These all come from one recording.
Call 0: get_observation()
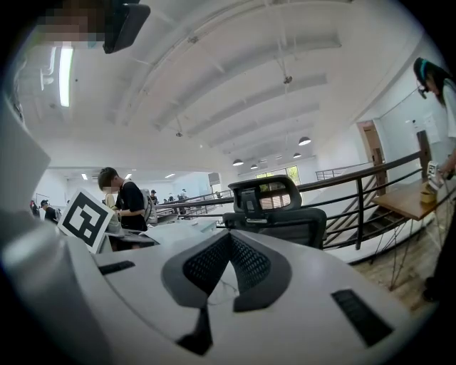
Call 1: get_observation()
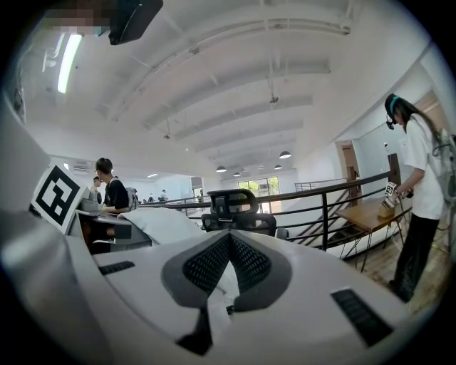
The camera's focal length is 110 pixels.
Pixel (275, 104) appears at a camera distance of 3.17 m.
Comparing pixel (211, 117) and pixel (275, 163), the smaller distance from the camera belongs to pixel (211, 117).
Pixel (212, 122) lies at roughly 4.05 m from the camera.
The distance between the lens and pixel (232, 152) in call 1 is 6.44 m.
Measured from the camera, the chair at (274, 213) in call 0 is 0.40 m away.
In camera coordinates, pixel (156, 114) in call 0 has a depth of 2.80 m.
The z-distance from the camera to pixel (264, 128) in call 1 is 4.55 m.
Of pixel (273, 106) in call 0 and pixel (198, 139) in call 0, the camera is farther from pixel (198, 139) in call 0.
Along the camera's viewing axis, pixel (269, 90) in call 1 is 2.61 m out.
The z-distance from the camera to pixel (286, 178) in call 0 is 0.40 m.
